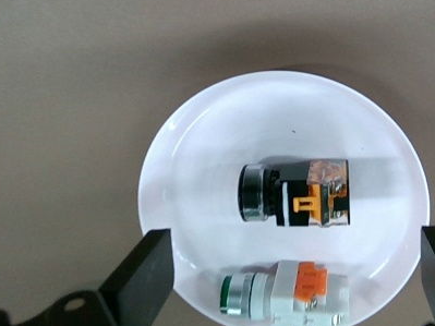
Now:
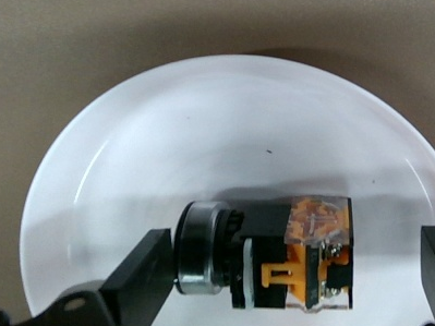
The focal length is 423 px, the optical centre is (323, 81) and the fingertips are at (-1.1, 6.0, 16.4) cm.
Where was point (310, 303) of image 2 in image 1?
[323, 222]
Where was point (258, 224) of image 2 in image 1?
[290, 175]
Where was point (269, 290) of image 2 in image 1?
[298, 214]
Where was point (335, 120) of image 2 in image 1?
[336, 109]
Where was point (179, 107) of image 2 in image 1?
[234, 105]
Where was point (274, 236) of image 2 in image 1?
[301, 180]
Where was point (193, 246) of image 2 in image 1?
[250, 191]
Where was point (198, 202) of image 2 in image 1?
[250, 165]
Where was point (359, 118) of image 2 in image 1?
[352, 108]
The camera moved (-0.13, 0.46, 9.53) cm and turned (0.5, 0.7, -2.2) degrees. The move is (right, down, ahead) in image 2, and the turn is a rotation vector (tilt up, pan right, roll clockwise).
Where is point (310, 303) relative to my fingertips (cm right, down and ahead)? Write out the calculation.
Same point in image 1: (323, 222)
Lens distortion: small
Corrected for the turn = (323, 222) rotated by (-0.5, -0.7, 2.2) degrees = (312, 226)
Disparity in y = 226 − 303 = -77 px
Pixels from centre = 226 − 81 = 145 px
Depth = (focal length × move down − pixels from centre × move ahead) / disparity = (423 × 0.46 − 145 × 9.53) / (-77) = (194.58 − 1381.85) / (-77) = -1187.27 / (-77) = 15.4 cm
Right of the camera = (x − centre x) × depth / focal length = (310 − 323) × 15.4 / 423 = -0.5 cm
Down from the camera = (y − centre y) × depth / focal length = (303 − 81) × 15.4 / 423 = 8.1 cm
From the fingertips = (right, down, depth) − fingertips = (-0.5, 8.1, 15.4) − (-1.1, 6.0, 16.4) = (0.6, 2.1, -1.0) cm
Between the fingers? no
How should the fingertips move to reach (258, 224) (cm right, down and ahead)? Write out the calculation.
Same point in image 1: (290, 175)
Lens distortion: small
Corrected for the turn = (290, 175) rotated by (-0.5, -0.7, 2.2) degrees = (281, 178)
Disparity in y = 178 − 224 = -46 px
Pixels from centre = 178 − 81 = 97 px
Depth = (focal length × move down − pixels from centre × move ahead) / disparity = (423 × 0.46 − 97 × 9.53) / (-46) = (194.58 − 924.41) / (-46) = -729.83 / (-46) = 15.9 cm
Right of the camera = (x − centre x) × depth / focal length = (258 − 323) × 15.9 / 423 = -2.4 cm
Down from the camera = (y − centre y) × depth / focal length = (224 − 81) × 15.9 / 423 = 5.4 cm
From the fingertips = (right, down, depth) − fingertips = (-2.4, 5.4, 15.9) − (-1.1, 6.0, 16.4) = (-1.3, -0.6, -0.5) cm
Between the fingers? yes
